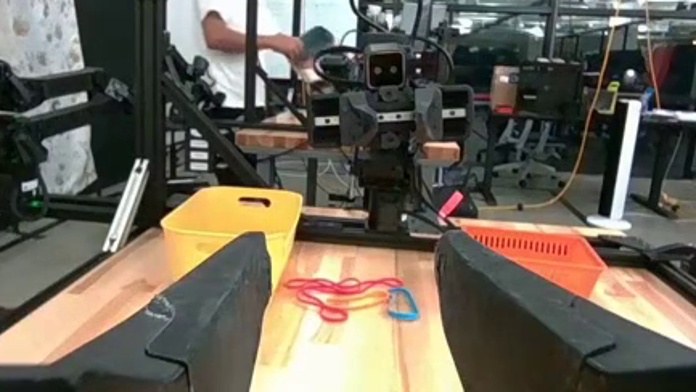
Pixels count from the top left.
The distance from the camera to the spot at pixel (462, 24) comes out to 3.99 m.
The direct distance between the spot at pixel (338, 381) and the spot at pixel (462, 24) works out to 3.93 m.
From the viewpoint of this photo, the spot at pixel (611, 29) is 3.93 m away.
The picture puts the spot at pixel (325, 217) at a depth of 0.84 m.
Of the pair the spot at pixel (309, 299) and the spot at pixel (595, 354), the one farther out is the spot at pixel (309, 299).
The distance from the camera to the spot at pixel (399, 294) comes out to 0.62 m.
